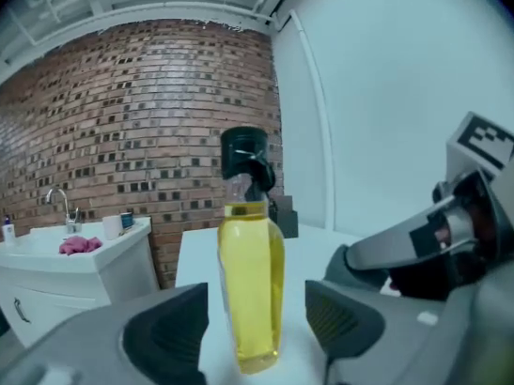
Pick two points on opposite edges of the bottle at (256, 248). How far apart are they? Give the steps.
Real size ≈ 4.2 cm
Endpoints: (218, 253), (283, 246)
Size in the image = √((283 - 218)² + (253 - 246)²) = 65 px
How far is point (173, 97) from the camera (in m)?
0.617
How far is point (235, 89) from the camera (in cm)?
74.1
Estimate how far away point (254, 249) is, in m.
0.081
